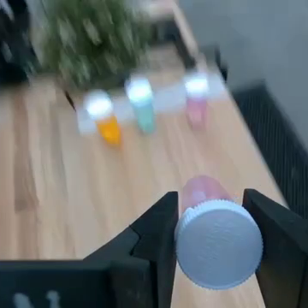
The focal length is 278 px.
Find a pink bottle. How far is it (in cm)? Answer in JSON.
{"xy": [215, 235], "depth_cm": 8.3}
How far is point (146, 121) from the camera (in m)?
0.33
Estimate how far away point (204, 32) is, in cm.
193.3
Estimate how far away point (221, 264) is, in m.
0.08
